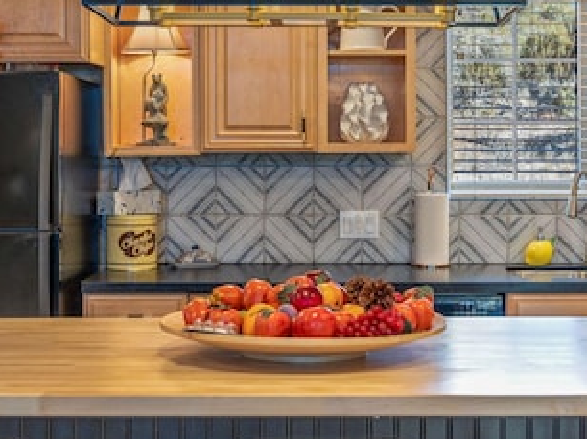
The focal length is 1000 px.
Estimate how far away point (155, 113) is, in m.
4.184
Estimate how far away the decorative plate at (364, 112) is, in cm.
419.9
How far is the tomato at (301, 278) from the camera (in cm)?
233.8
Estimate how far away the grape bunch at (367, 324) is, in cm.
215.4
